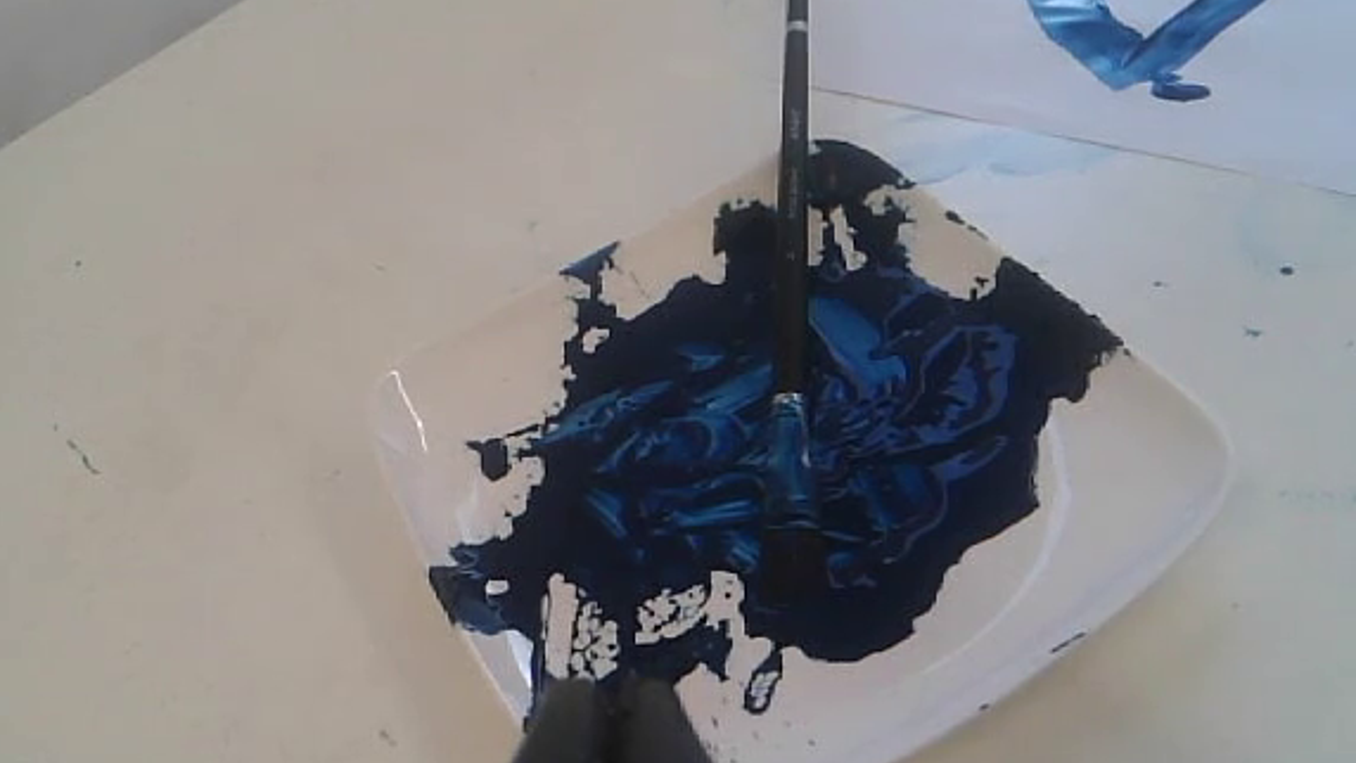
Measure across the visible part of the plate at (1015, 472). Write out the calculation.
Actual span ~ 24.0 cm
Opposite edges: (477, 655), (1091, 316)
Span in pixels = sqrt((1091 - 477)**2 + (655 - 316)**2) = 701 px
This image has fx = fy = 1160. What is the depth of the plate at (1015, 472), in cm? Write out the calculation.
Depth = focal length * actual span / span in pixels = 1160 * 24.0 / 701 = 39.7 cm
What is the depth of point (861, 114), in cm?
52.8
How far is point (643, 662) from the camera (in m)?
0.38
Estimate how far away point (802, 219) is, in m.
0.47
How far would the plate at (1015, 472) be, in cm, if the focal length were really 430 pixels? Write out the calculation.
Depth = focal length * actual span / span in pixels = 430 * 24.0 / 701 = 14.7 cm
